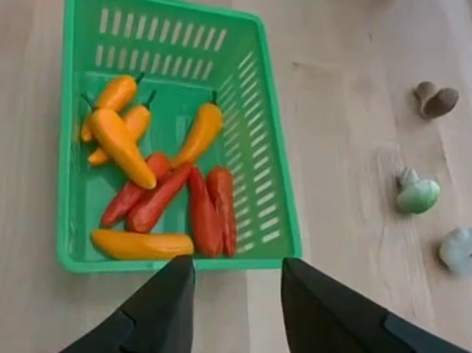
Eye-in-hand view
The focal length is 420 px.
- Tool tip moves 10 centimeters along its heading. Still short of the green basket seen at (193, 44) afterwards?
A) No B) Yes
- B
- Work out how far left or right the small mushroom seen at (437, 98) is from the claw.
A) 18 centimeters to the right B) 18 centimeters to the left
- A
- The green basket — how much sideways and how much up or down to line up?
A) 2 centimeters to the left; 6 centimeters up B) 2 centimeters to the left; 6 centimeters down
- A
- If we only count the gripper's forward direction, how far is the small mushroom seen at (437, 98) from the fingertips?
A) 25 centimeters B) 42 centimeters
- A
